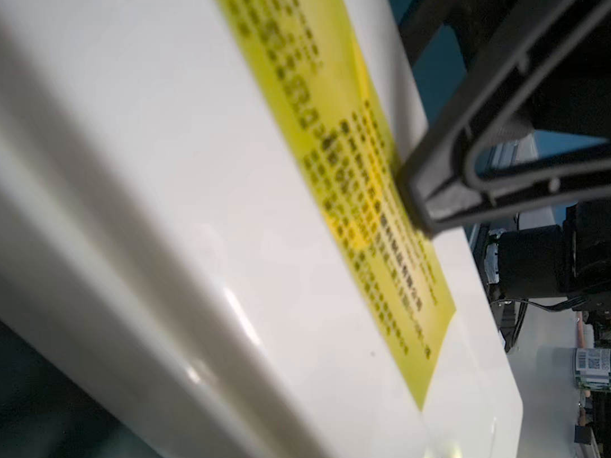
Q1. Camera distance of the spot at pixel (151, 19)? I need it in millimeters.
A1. About 50 millimeters.

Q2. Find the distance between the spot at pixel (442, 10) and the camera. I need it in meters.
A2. About 0.124 meters.

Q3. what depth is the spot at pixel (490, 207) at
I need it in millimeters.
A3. About 83 millimeters.

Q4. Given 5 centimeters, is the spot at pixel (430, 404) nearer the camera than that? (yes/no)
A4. No.

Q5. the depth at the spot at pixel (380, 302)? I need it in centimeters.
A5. About 7.5 centimeters.

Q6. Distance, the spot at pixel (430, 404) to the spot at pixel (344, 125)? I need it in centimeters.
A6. About 6.4 centimeters.

